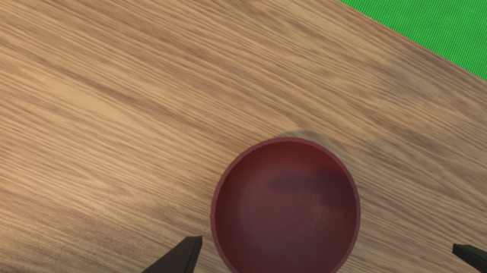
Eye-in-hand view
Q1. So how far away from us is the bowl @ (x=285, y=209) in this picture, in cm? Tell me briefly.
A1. In this image, the depth of the bowl @ (x=285, y=209) is roughly 19.1 cm.

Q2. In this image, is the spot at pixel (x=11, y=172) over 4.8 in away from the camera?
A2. Yes.

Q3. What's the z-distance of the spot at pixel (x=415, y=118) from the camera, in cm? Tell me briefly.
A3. The spot at pixel (x=415, y=118) lies at roughly 21.4 cm from the camera.

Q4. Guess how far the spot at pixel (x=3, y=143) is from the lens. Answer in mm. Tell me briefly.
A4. The camera is separated from the spot at pixel (x=3, y=143) by 171 mm.

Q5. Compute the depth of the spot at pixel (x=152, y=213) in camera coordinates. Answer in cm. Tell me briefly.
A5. The camera sees the spot at pixel (x=152, y=213) at a depth of 18.2 cm.

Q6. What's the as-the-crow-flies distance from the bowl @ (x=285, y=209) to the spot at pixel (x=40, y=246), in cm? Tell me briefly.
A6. The bowl @ (x=285, y=209) and the spot at pixel (x=40, y=246) sit about 17.7 cm from each other.

